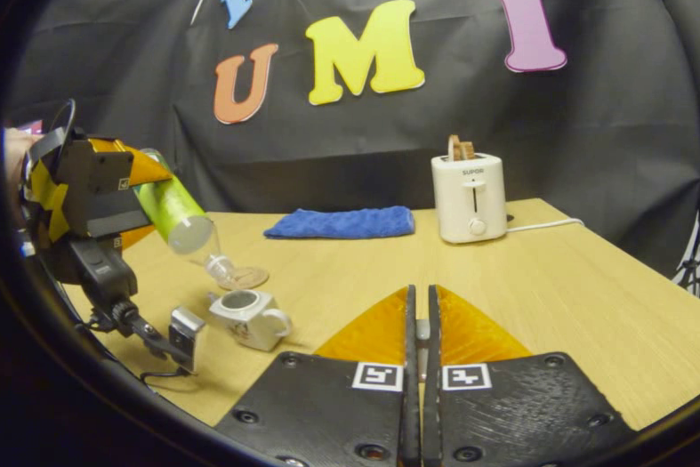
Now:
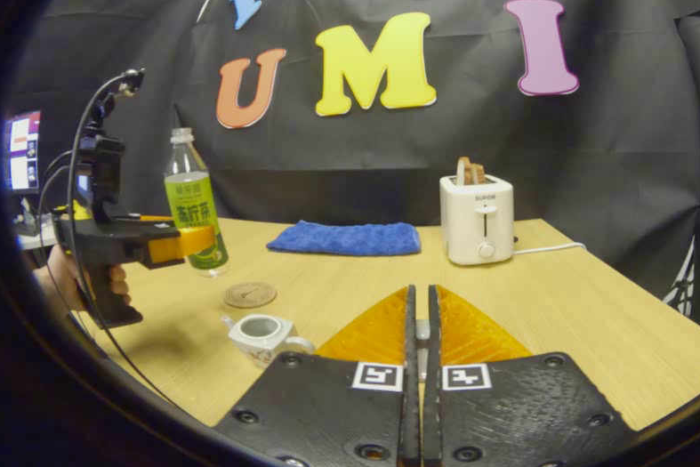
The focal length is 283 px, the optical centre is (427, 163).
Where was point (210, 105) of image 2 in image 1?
[207, 103]
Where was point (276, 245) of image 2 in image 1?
[272, 232]
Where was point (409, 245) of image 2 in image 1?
[402, 227]
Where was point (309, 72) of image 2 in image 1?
[301, 64]
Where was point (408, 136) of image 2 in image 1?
[400, 119]
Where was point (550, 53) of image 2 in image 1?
[535, 31]
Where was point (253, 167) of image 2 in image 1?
[250, 160]
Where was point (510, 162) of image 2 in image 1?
[503, 140]
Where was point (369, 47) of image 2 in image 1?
[357, 35]
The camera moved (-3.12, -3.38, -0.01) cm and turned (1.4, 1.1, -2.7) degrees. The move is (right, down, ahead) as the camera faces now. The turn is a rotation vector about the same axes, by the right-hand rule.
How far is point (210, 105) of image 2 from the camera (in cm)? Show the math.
Same point in image 1: (207, 103)
Lens distortion: too large to triangulate
Depth by eye ≈ 81.5 cm
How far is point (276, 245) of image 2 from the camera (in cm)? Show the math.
Same point in image 1: (272, 232)
Lens distortion: too large to triangulate
Depth by eye ≈ 54.9 cm
